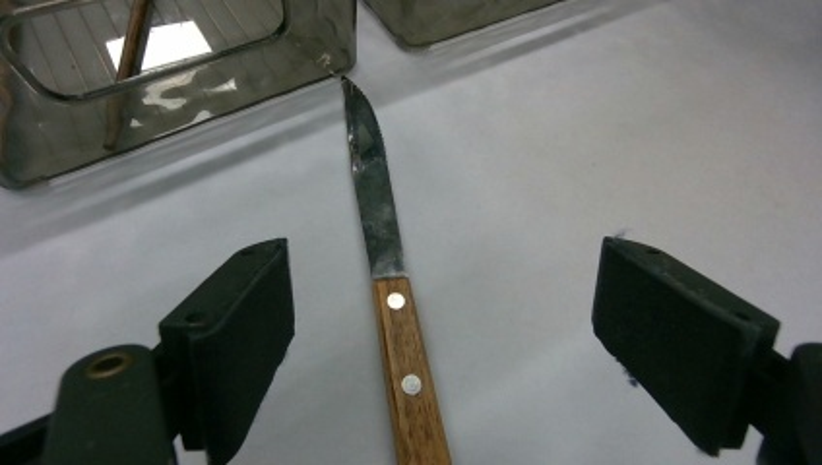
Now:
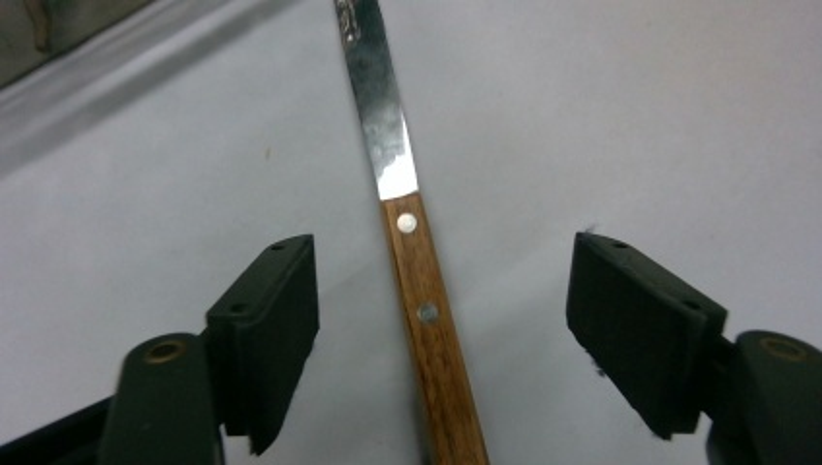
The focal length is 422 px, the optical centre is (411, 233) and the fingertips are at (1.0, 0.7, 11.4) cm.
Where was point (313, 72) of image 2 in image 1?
[323, 180]
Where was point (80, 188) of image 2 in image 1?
[103, 258]
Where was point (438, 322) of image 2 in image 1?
[421, 394]
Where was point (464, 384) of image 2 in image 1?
[444, 456]
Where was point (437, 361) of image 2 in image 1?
[419, 433]
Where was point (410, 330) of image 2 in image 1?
[392, 397]
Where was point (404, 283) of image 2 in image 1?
[390, 355]
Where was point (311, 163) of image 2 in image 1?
[313, 249]
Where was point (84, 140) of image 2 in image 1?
[119, 219]
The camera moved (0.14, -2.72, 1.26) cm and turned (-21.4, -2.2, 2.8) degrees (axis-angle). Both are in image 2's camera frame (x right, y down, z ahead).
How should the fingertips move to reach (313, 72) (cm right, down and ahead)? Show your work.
Same point in image 1: (323, 180)
Lens distortion: small
With the camera's turn undone = (323, 180) rotated by (21.4, 2.2, -2.8) degrees = (323, 9)
Shift in y = 9 − 72 = -63 px
Pixels from centre = 9 − 233 = -224 px
Depth = (focal length × move down − pixels from centre × move ahead) / shift = (422 × (-2.72) − (-224) × 1.26) / (-63) = (-1147.84 − (-282.24)) / (-63) = -865.6 / (-63) = 13.7 cm
Right of the camera = (x − centre x) × depth / focal length = (313 − 411) × 13.7 / 422 = -3.2 cm
Down from the camera = (y − centre y) × depth / focal length = (72 − 233) × 13.7 / 422 = -5.2 cm
Offset = (right, down, depth) − fingertips = (-3.2, -5.2, 13.7) − (1.0, 0.7, 11.4) = (-4.2, -5.9, 2.3) cm
Between the fingers? no
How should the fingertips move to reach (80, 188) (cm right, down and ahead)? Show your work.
Same point in image 1: (103, 258)
Lens distortion: small
With the camera's turn undone = (103, 258) rotated by (21.4, 2.2, -2.8) degrees = (113, 113)
Shift in y = 113 − 188 = -75 px
Pixels from centre = 113 − 233 = -120 px
Depth = (focal length × move down − pixels from centre × move ahead) / shift = (422 × (-2.72) − (-120) × 1.26) / (-75) = (-1147.84 − (-151.2)) / (-75) = -996.64 / (-75) = 13.3 cm
Right of the camera = (x − centre x) × depth / focal length = (80 − 411) × 13.3 / 422 = -10.4 cm
Down from the camera = (y − centre y) × depth / focal length = (188 − 233) × 13.3 / 422 = -1.4 cm
Offset = (right, down, depth) − fingertips = (-10.4, -1.4, 13.3) − (1.0, 0.7, 11.4) = (-11.4, -2.1, 1.9) cm
Between the fingers? no
